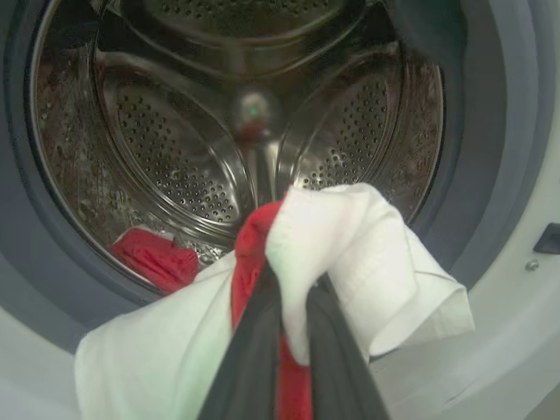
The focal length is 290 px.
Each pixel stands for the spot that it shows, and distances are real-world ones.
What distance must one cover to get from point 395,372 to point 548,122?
211 millimetres

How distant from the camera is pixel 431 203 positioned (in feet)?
0.701

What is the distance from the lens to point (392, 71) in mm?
458

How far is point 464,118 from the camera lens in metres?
0.173

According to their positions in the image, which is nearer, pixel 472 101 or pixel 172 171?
pixel 472 101

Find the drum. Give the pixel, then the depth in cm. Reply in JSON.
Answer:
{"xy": [181, 146], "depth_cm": 52.3}

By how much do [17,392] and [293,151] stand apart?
0.446m

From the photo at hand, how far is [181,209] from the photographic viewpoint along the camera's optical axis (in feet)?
1.853

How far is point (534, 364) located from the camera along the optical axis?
0.686 feet

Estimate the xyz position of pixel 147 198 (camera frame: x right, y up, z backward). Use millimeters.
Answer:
(-250, 21, -548)

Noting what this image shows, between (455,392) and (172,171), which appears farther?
(172,171)

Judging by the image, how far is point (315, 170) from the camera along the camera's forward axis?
528 mm

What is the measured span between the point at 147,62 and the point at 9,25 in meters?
0.339

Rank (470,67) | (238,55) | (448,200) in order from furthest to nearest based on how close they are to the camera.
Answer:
(238,55) > (448,200) > (470,67)

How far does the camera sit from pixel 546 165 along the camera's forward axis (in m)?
0.159

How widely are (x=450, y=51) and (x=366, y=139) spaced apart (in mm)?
351

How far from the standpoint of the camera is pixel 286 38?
1.429 ft

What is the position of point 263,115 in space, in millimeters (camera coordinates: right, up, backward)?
(-26, 156, -486)
